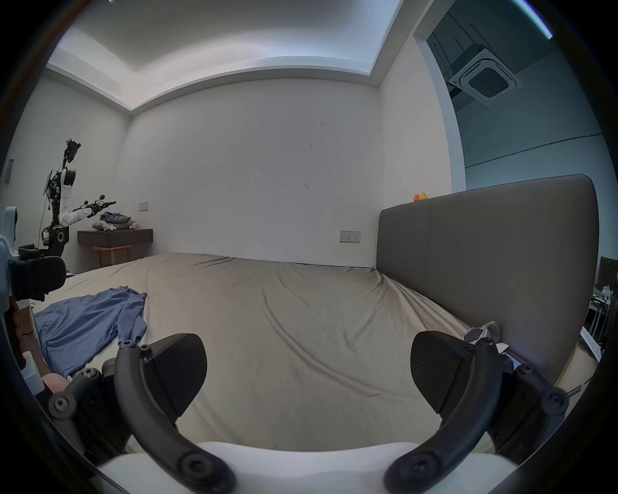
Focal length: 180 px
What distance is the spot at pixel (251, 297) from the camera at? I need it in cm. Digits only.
73.6
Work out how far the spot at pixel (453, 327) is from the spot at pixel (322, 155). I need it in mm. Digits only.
1490
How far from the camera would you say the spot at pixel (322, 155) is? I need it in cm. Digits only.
143.1
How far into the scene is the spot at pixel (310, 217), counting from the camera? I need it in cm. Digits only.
148.6
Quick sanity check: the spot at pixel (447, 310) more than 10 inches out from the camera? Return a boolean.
true
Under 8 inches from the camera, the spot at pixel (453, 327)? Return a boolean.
false
